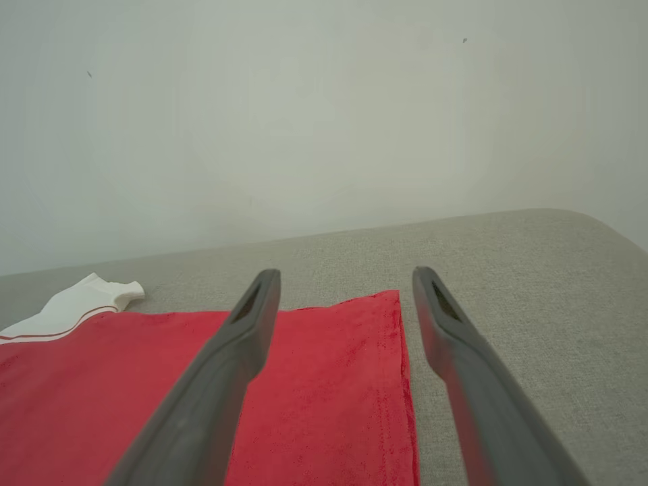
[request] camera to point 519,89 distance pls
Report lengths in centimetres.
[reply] Approximately 47.8 centimetres.
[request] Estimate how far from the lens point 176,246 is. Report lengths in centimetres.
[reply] Roughly 68.2 centimetres.
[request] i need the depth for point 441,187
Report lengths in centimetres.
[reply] I'd say 57.0 centimetres.
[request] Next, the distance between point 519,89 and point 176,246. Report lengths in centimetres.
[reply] Roughly 66.8 centimetres.
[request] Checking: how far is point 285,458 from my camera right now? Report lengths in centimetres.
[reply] Approximately 20.1 centimetres.
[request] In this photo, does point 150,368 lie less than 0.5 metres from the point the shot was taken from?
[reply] yes
